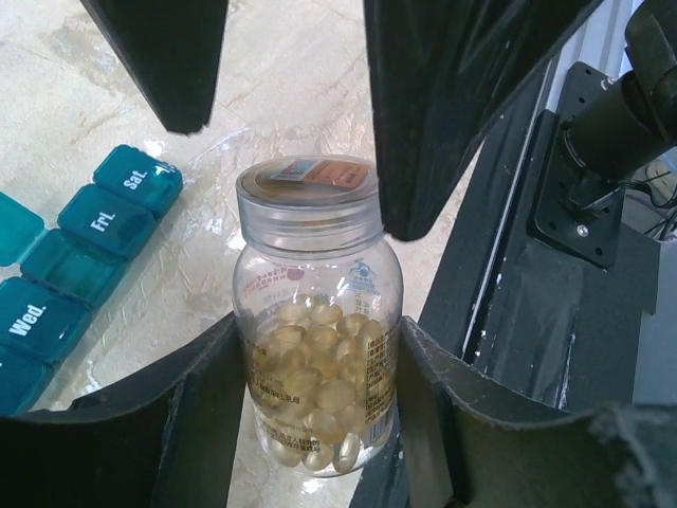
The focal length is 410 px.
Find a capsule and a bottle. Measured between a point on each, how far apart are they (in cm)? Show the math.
Capsule: pixel (315, 460), depth ≈ 12.6 cm
Bottle: pixel (318, 277), depth ≈ 10.2 cm
Difference in the image plane ≈ 5.8 cm
Depth difference = 12.6 − 10.2 = 2.4 cm
Distance = √(difference in the image plane² + depth difference²) = √(5.8² + 2.4²) = 6.3 cm
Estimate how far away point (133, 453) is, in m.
0.064
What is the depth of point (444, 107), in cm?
6.3
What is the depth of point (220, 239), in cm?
24.6
